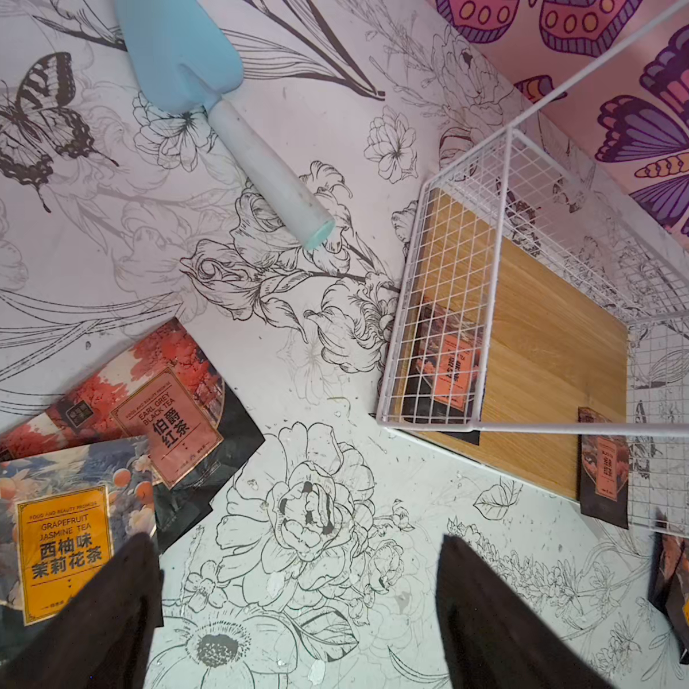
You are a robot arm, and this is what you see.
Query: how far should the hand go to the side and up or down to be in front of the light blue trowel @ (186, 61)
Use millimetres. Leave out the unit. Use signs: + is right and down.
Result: -73, -125
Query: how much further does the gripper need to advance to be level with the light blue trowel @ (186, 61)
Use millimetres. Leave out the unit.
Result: 235
